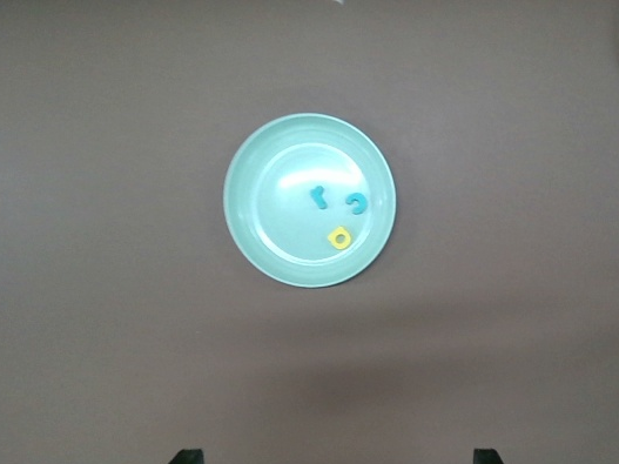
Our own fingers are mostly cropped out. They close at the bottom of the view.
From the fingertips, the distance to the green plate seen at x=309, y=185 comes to 42 cm.
